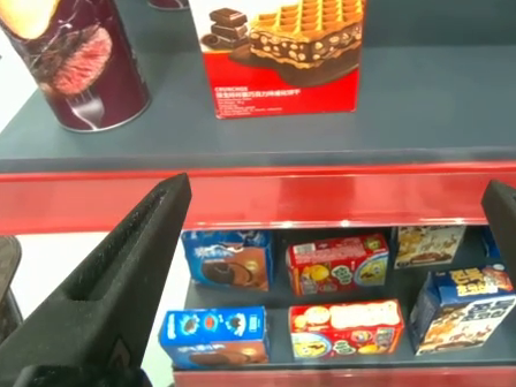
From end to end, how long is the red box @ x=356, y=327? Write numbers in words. fifteen centimetres
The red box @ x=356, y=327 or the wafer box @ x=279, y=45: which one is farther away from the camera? the red box
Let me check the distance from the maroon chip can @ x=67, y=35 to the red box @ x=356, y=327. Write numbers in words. forty-two centimetres
